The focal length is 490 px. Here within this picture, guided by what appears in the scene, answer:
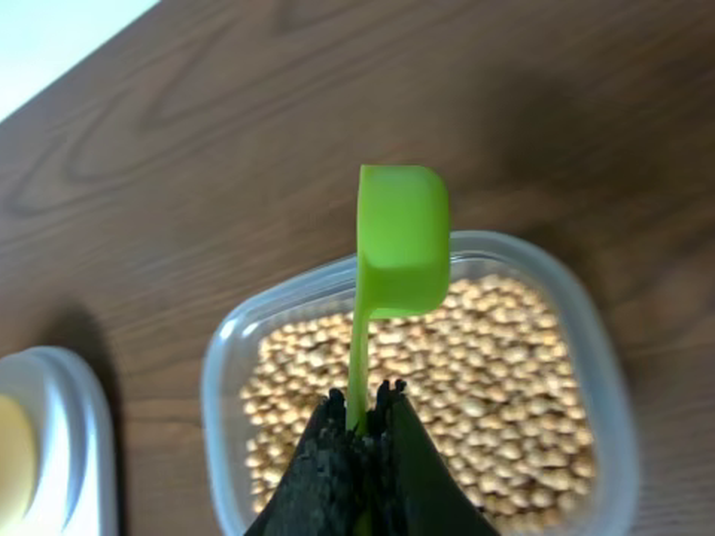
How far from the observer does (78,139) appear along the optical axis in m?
0.423

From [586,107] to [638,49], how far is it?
0.108 feet

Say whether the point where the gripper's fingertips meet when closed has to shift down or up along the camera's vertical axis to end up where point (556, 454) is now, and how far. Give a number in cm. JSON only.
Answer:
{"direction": "down", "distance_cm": 2.9}

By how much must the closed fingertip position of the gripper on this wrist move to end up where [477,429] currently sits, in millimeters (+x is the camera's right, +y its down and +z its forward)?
(47, 27, 88)

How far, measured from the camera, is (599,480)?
147 mm

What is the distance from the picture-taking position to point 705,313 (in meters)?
0.195

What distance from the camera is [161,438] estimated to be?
0.320 m

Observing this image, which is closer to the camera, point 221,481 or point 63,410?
point 221,481

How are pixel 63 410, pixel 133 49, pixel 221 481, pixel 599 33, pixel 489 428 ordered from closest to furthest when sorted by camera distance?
pixel 489 428, pixel 221 481, pixel 599 33, pixel 63 410, pixel 133 49

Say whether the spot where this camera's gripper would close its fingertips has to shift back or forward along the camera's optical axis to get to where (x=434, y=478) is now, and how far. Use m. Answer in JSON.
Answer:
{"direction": "back", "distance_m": 0.031}

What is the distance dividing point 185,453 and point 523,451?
8.81 inches

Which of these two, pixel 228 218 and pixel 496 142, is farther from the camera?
pixel 228 218

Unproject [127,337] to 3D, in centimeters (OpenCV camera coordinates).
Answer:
(-16.9, 5.1, 35.1)

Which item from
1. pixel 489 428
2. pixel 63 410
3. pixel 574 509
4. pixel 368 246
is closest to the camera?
pixel 368 246

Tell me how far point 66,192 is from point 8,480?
0.237m

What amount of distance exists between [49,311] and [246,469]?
0.956 ft

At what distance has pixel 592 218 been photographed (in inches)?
8.63

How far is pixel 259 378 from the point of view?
0.727ft

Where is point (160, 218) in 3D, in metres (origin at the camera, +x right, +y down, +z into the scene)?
(-0.146, -0.037, 0.355)

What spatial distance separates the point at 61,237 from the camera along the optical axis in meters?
0.410

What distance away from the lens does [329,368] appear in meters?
0.215

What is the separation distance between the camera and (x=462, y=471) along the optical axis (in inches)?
7.11

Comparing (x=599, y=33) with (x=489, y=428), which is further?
(x=599, y=33)

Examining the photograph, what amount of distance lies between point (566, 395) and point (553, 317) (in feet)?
0.088

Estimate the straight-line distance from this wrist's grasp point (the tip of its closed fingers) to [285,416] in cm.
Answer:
12.7

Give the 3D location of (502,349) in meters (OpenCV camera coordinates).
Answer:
(0.056, 0.031, 0.187)

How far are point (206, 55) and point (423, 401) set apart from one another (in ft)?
0.992
